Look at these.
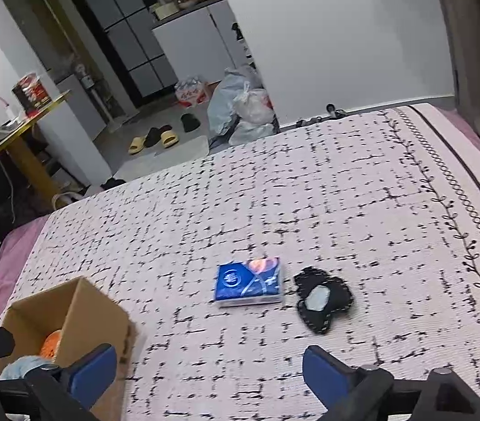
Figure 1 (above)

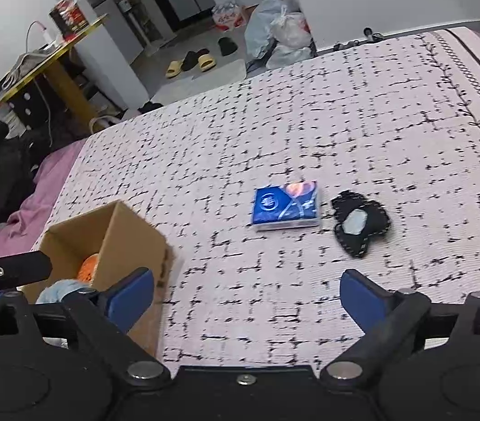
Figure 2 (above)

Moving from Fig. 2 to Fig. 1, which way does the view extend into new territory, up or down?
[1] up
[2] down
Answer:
1
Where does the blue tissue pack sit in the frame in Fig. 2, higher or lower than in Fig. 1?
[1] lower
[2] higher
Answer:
2
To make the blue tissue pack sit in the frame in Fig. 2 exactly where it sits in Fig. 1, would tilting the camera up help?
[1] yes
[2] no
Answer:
1
